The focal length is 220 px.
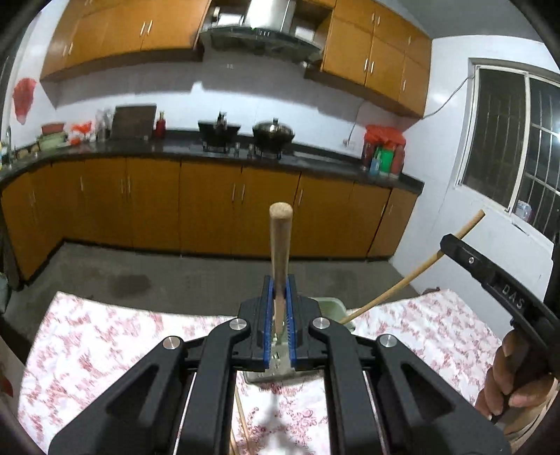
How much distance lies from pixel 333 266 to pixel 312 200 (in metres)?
0.626

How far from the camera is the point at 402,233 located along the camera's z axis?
1.809 metres

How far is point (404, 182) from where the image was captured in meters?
1.765

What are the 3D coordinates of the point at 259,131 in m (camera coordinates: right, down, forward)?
(-0.140, -0.662, 1.393)

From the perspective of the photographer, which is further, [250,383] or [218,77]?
[218,77]

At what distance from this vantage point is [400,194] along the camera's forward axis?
5.219ft

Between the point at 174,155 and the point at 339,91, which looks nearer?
the point at 174,155

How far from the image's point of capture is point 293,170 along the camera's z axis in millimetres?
1322

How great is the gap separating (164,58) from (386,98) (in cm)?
183.5

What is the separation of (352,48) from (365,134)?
86.3cm

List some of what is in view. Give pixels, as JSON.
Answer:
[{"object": "flowered tablecloth", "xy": [98, 350]}, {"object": "wooden chopstick", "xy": [279, 242]}]

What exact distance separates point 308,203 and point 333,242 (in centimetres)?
40.8

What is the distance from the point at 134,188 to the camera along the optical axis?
1.126 metres

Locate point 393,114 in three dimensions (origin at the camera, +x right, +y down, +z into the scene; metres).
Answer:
(1.201, -1.181, 1.819)

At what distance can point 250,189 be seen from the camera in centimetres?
131.8

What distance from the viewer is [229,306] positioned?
1168 mm

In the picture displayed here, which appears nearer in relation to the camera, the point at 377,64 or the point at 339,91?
the point at 377,64

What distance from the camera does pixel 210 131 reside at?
1.272m
